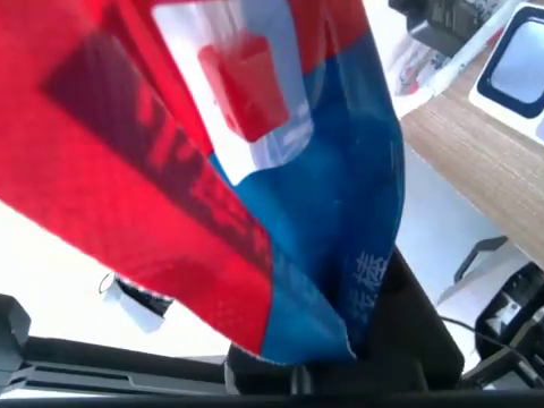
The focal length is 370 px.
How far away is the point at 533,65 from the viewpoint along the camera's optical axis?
34.4cm

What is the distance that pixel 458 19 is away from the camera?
430 millimetres

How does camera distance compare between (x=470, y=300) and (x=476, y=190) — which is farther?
(x=470, y=300)

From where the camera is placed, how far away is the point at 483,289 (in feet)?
3.71

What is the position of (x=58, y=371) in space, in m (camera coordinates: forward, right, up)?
(0.298, -0.168, -0.132)

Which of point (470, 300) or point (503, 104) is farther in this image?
point (470, 300)

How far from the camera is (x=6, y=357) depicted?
0.27m

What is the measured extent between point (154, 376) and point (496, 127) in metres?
0.46

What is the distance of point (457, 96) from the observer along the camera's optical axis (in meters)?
0.48

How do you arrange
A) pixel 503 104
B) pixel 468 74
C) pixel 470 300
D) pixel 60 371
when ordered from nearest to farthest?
1. pixel 60 371
2. pixel 503 104
3. pixel 468 74
4. pixel 470 300

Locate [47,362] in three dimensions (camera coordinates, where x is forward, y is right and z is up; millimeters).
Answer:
(292, -174, -122)

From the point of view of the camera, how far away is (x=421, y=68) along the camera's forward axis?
53.3cm

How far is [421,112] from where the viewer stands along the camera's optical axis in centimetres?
53.5

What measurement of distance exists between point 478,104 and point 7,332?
475mm

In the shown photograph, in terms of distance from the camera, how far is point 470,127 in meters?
0.46

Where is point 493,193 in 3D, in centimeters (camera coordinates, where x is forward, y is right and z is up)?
(42.2, 25.6, 1.3)

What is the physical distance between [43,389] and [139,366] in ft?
0.24

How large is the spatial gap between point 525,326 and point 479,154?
732 mm

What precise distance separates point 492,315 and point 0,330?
3.692ft

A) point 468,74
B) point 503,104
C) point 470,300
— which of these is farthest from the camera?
point 470,300

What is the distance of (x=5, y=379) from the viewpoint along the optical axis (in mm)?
276

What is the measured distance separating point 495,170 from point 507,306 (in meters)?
0.73
